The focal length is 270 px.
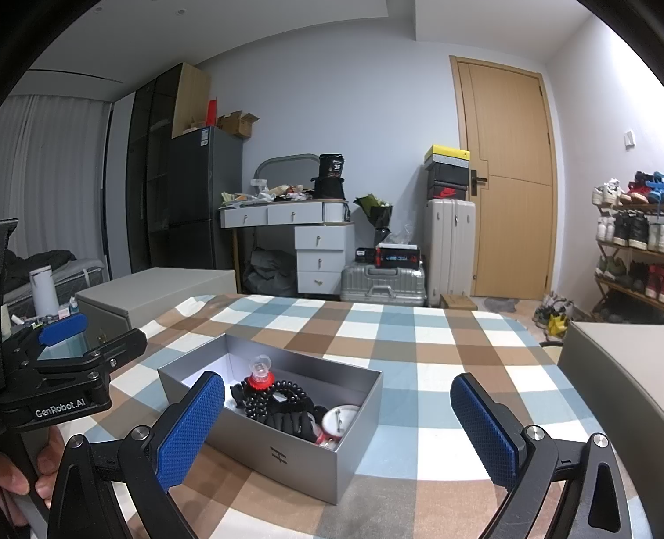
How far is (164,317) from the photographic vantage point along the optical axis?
47.4 centimetres

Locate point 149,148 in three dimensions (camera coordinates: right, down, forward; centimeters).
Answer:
(-177.5, -124.0, 202.2)

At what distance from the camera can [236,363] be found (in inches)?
10.80

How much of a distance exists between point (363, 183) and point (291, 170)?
23.53 inches

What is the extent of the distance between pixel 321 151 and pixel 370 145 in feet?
1.33

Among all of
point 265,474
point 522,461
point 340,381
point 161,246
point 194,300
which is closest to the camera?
point 522,461

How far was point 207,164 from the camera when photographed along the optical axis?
1830 millimetres

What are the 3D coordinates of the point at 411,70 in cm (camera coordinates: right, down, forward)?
(65.2, -172.8, 178.2)

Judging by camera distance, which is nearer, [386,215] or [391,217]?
[386,215]

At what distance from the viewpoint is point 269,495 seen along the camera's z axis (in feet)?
0.46

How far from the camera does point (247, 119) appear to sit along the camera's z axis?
211.1cm

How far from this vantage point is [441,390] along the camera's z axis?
0.27m

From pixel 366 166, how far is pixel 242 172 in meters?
1.13

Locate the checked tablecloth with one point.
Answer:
[398,342]

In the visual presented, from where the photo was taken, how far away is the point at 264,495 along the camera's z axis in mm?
141

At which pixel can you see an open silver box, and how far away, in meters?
[288,456], 0.142 meters

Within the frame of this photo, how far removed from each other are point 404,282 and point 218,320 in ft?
3.72

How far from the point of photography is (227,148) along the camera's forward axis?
202.2cm

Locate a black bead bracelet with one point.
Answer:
(279, 397)

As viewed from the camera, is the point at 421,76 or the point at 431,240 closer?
the point at 431,240
